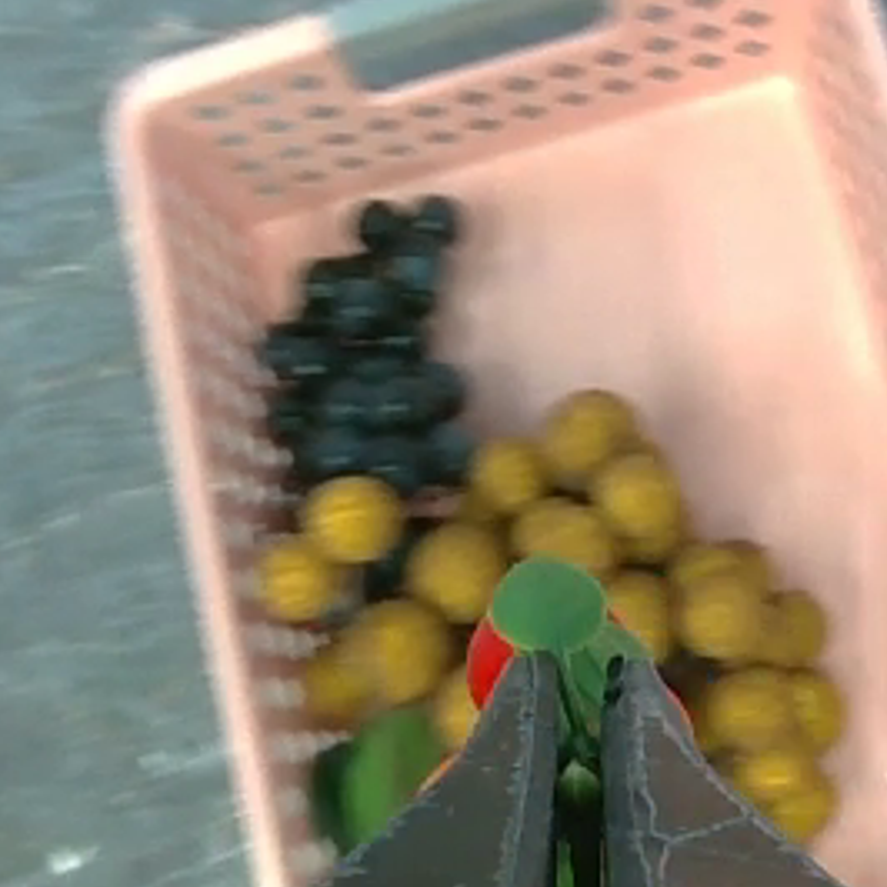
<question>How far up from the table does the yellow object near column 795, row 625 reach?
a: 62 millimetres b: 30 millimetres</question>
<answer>a</answer>
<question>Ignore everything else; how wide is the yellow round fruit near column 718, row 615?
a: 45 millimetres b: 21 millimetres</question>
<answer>b</answer>
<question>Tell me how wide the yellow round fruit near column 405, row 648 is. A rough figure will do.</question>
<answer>24 millimetres</answer>
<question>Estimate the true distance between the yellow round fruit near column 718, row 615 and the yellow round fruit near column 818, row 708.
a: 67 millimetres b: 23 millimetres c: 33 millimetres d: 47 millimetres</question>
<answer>d</answer>
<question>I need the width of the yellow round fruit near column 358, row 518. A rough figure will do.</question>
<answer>24 millimetres</answer>
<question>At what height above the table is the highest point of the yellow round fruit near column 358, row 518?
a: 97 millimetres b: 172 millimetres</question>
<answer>a</answer>
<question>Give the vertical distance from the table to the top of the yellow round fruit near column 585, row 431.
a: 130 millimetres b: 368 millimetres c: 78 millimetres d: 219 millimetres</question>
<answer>c</answer>
